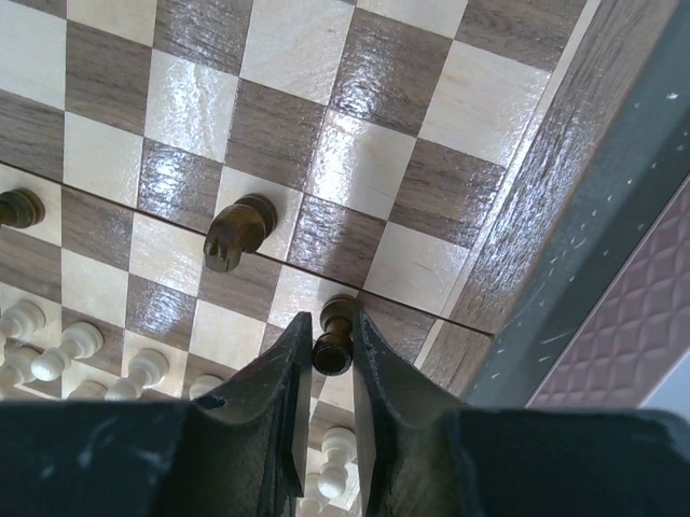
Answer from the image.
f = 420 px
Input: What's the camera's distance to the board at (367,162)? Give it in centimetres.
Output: About 14.1 centimetres.
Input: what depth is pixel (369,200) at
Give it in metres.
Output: Roughly 0.146 metres.
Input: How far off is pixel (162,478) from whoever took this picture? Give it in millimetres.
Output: Its depth is about 31 millimetres.
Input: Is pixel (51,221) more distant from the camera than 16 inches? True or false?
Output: False.
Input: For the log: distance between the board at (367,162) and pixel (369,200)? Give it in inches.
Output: That's roughly 0.5 inches.
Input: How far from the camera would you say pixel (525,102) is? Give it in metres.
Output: Around 0.127 metres.
